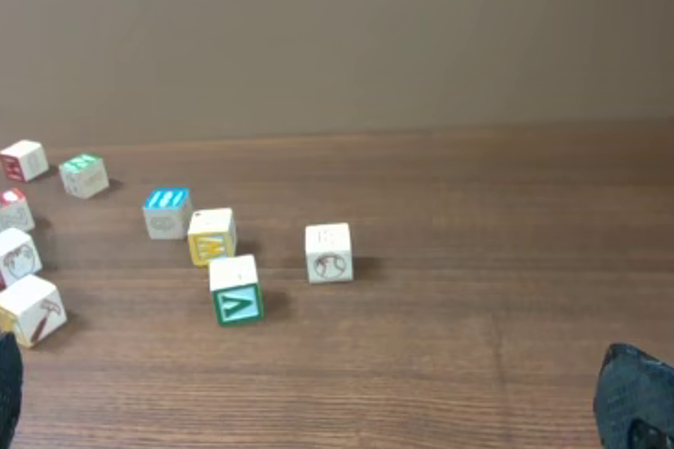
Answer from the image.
| the small wooden cube near [26, 304] side relative to gripper (left/right) | Left. |
| jaw tips to the small wooden cube near [26, 304] forward along the gripper's pointing direction | 22 centimeters. |
